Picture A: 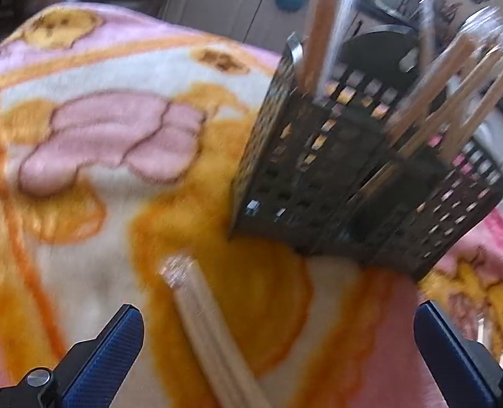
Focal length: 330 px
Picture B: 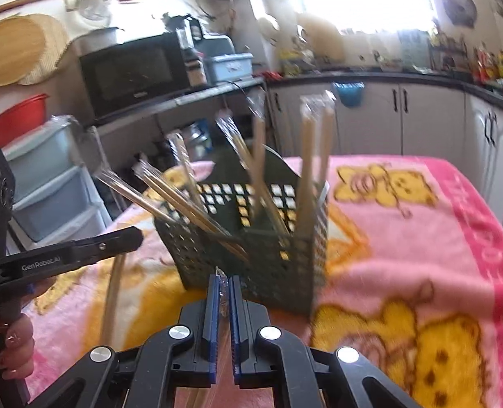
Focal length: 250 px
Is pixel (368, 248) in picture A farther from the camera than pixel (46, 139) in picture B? nope
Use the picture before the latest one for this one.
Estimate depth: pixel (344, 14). 11.5 cm
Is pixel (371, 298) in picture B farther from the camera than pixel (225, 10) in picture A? nope
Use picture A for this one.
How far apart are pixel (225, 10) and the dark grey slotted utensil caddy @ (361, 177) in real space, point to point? 143.7 cm
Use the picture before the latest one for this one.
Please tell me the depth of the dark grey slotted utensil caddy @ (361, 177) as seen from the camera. 19.0 cm
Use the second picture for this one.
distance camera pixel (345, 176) 50.2 cm
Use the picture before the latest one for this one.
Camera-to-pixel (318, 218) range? 21.4 cm
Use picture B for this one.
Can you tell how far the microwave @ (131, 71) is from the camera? 73.3 cm
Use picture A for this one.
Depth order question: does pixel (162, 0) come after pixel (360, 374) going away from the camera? yep
